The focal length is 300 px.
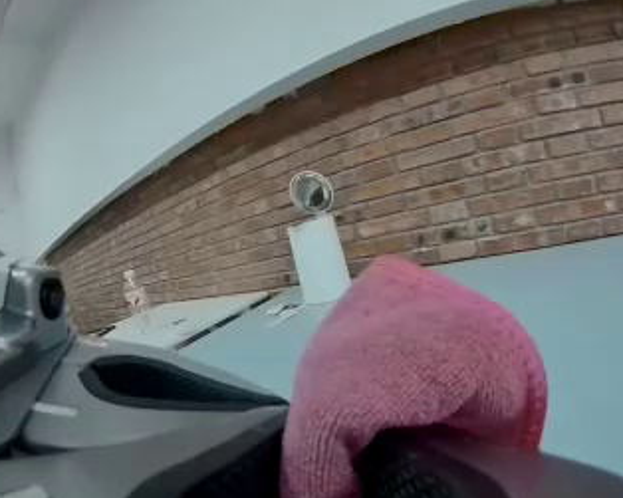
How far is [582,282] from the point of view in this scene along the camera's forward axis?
412 millimetres

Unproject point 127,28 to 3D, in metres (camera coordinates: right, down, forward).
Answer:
(-0.924, -1.102, 1.186)

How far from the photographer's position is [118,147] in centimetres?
135.2

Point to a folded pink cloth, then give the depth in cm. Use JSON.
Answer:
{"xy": [403, 377], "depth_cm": 7.1}

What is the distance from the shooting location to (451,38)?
70.4 cm

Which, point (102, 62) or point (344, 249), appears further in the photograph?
point (102, 62)

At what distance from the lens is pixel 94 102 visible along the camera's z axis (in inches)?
55.96

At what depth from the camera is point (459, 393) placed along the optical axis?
66 mm

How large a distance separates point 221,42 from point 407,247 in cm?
95.6

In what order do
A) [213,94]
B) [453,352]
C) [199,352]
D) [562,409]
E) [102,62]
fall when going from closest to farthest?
[453,352] → [562,409] → [199,352] → [213,94] → [102,62]

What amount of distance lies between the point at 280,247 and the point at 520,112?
890 millimetres

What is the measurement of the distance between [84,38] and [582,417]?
2549mm

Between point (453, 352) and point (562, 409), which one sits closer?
point (453, 352)

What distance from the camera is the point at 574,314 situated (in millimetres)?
328

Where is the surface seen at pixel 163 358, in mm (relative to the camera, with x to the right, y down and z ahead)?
(-78, 56, 143)

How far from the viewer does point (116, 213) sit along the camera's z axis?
1718mm

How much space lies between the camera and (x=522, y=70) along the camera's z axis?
63.0 centimetres

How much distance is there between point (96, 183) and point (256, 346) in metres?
1.60
